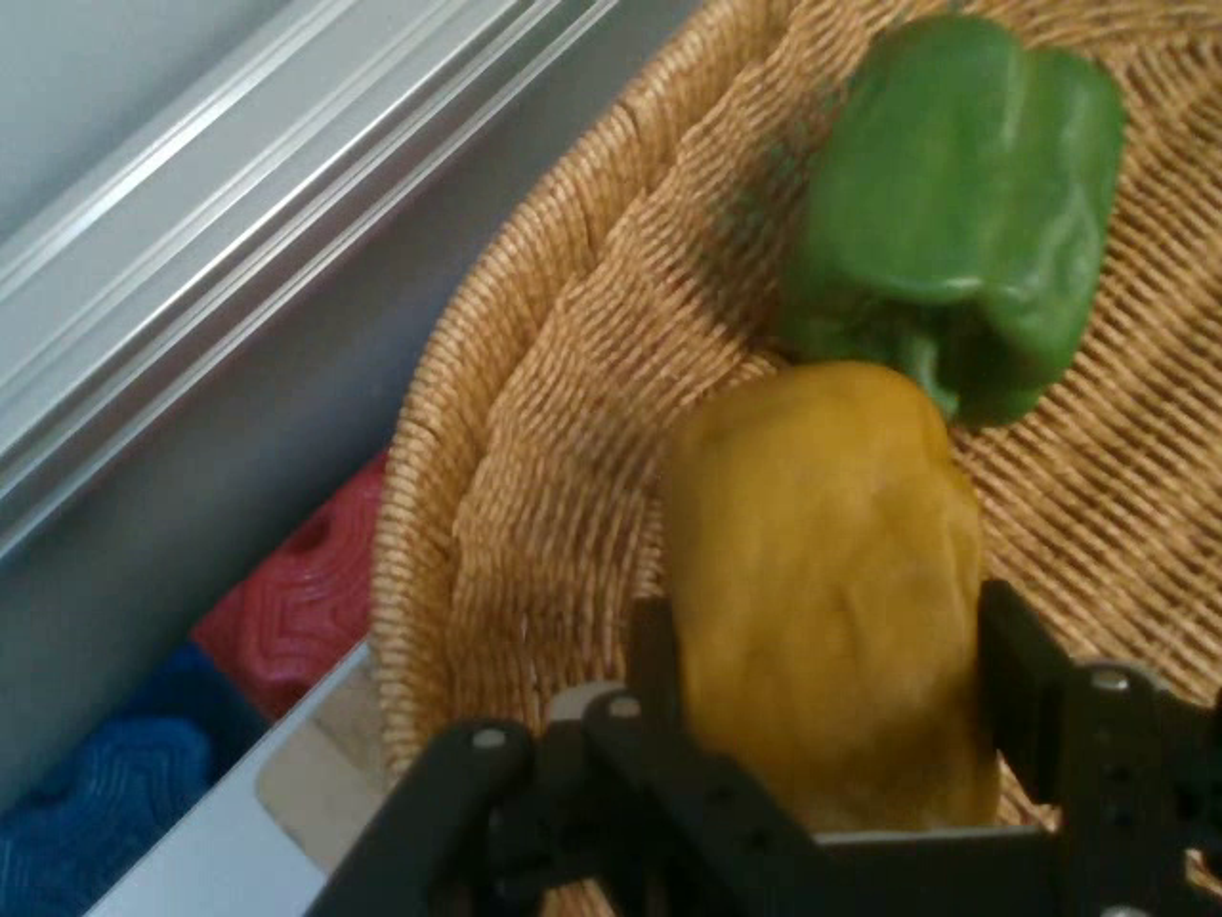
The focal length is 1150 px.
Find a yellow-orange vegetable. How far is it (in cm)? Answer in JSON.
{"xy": [831, 593], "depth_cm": 16.9}
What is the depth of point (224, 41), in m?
0.351
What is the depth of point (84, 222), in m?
0.334
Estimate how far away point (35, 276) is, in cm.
32.9
